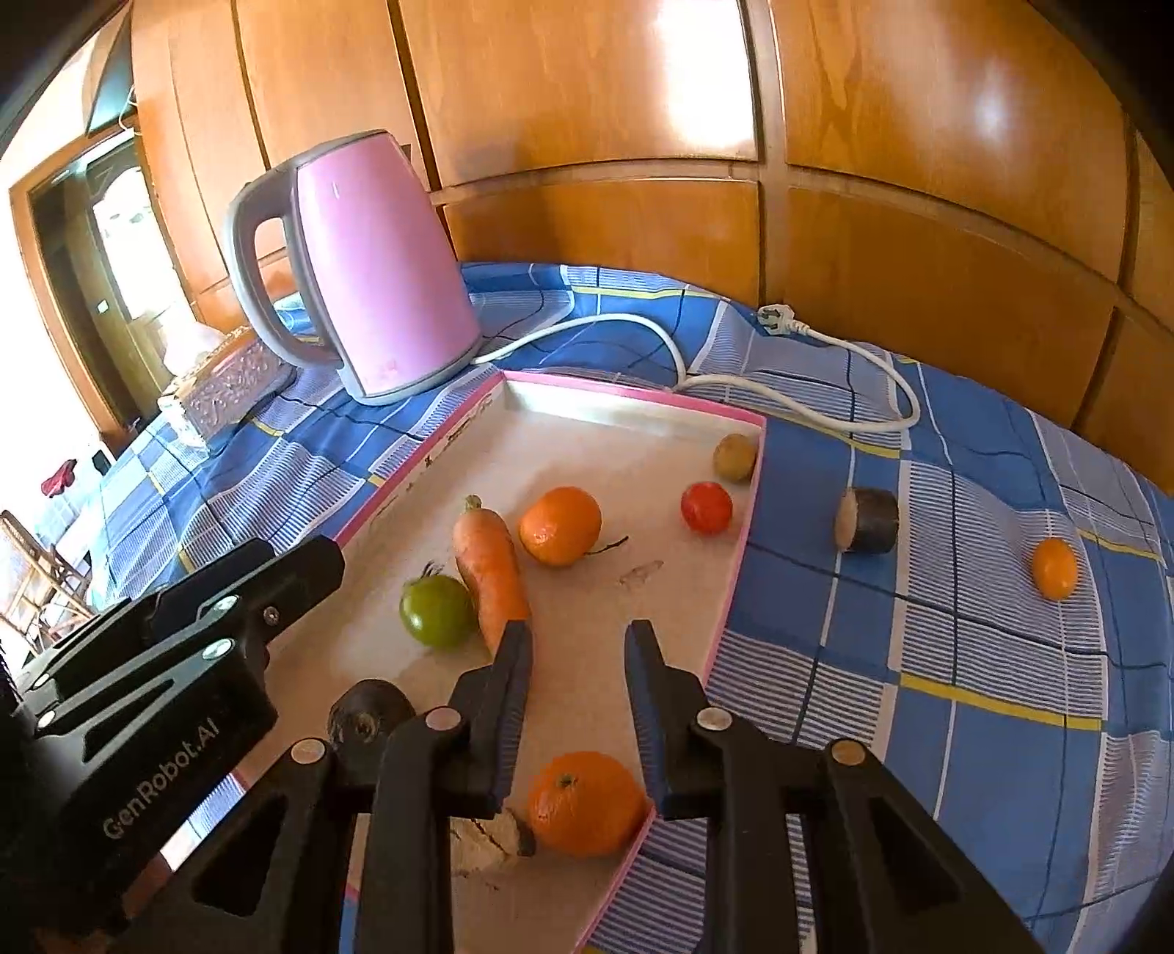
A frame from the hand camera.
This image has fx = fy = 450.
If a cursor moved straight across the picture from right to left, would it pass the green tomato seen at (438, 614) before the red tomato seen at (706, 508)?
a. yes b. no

b. no

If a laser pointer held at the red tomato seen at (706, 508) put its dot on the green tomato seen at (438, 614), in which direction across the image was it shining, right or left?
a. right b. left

b. left

